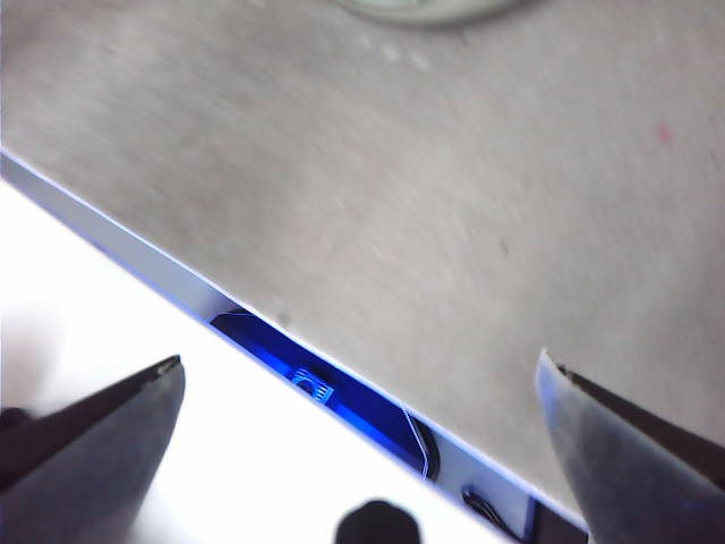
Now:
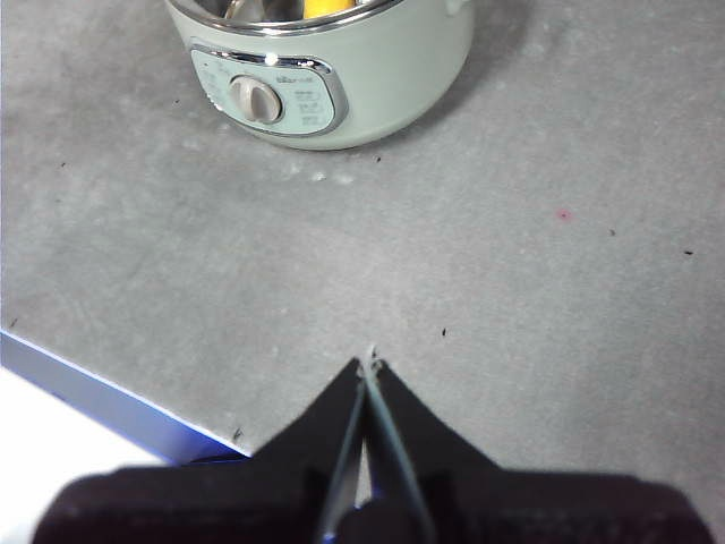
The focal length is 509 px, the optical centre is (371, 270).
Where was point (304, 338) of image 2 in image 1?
[359, 236]
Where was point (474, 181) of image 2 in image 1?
[570, 84]
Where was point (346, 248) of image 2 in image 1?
[414, 145]
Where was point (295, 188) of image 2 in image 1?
[365, 67]
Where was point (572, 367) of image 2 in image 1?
[639, 307]
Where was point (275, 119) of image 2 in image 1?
out of view
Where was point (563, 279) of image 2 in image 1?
[650, 211]
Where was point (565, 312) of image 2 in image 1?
[645, 247]
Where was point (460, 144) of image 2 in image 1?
[562, 35]
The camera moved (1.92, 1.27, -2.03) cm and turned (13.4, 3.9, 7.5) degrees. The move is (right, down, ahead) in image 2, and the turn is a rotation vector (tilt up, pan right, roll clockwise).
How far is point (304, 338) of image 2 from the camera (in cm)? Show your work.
Same point in image 1: (359, 236)
Lens distortion: small
With the camera's turn undone = (359, 236) rotated by (-13.4, -3.9, -7.5) degrees = (327, 360)
Parallax in x = 327 − 304 = 23 px
Pixels from centre = 327 − 371 = -44 px
Depth = (focal length × move right − pixels from centre × move ahead) / parallax = (509 × 1.92 − (-44) × (-2.03)) / 23 = (977.28 − 89.32) / 23 = 887.96 / 23 = 38.6 cm
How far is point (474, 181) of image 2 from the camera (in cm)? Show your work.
Same point in image 1: (570, 84)
Lens distortion: small
With the camera's turn undone = (570, 84) rotated by (-13.4, -3.9, -7.5) degrees = (504, 193)
Parallax in x = 504 − 474 = 30 px
Pixels from centre = 504 − 371 = 133 px
Depth = (focal length × move right − pixels from centre × move ahead) / parallax = (509 × 1.92 − 133 × (-2.03)) / 30 = (977.28 − (-269.99)) / 30 = 1247.27 / 30 = 41.6 cm
